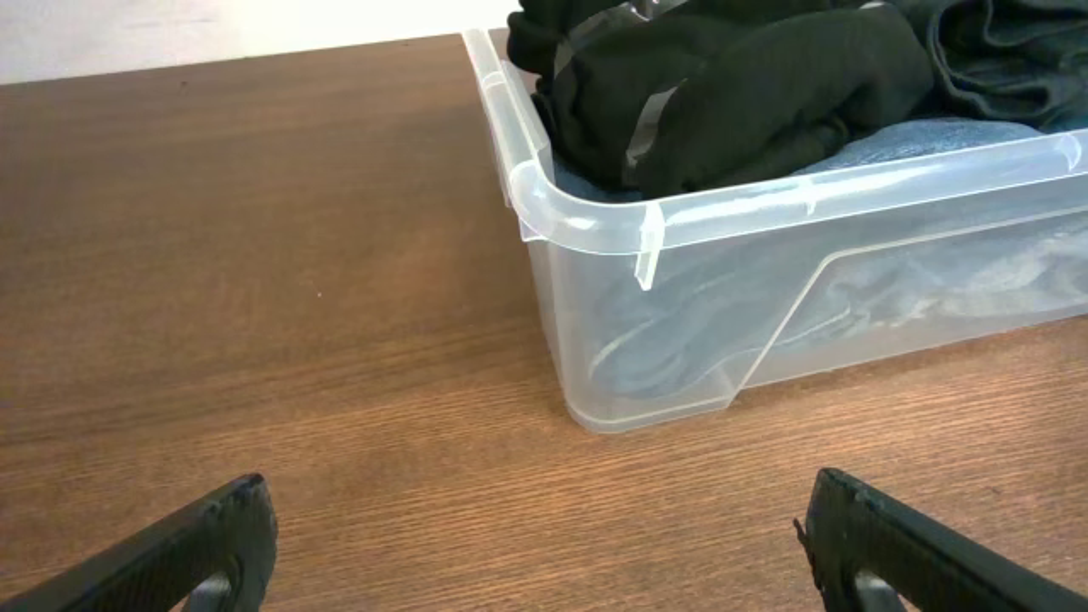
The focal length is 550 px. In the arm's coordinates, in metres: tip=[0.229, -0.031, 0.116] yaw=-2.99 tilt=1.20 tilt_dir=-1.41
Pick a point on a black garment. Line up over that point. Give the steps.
Black garment: at (1007, 45)
Spot straight below the gripper: below the image
Error right in the image ≈ 0.178 m
Error up in the image ≈ 0.179 m
Image right, in the arm's axes = (cos(yaw), sin(yaw)) = (cos(-2.99), sin(-2.99)) = (-0.989, -0.151)
Image up, in the arm's axes = (-sin(yaw), cos(yaw)) = (0.151, -0.989)
Move = error right × image right + error up × image up = 0.178 × (-0.989, -0.151) + 0.179 × (0.151, -0.989) = (-0.149, -0.204) m
Goal = tip + move = (0.229, -0.031) + (-0.149, -0.204) = (0.080, -0.235) m
Length of the move = √((-0.149)² + (-0.204)²) = 0.253 m
Lined up already (within 0.02 m)? 0.253 ≥ 0.02, so no
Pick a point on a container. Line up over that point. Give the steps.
Container: at (719, 291)
Spot straight below the gripper: below the image
Error right in the image ≈ 0.054 m
Error up in the image ≈ 0.085 m
Image right, in the arm's axes = (cos(yaw), sin(yaw)) = (cos(-2.99), sin(-2.99)) = (-0.989, -0.151)
Image up, in the arm's axes = (-sin(yaw), cos(yaw)) = (0.151, -0.989)
Move = error right × image right + error up × image up = 0.054 × (-0.989, -0.151) + 0.085 × (0.151, -0.989) = (-0.041, -0.092) m
Goal = tip + move = (0.229, -0.031) + (-0.041, -0.092) = (0.188, -0.123) m
Length of the move = √((-0.041)² + (-0.092)²) = 0.101 m
Lined up already (within 0.02 m)? 0.101 ≥ 0.02, so no
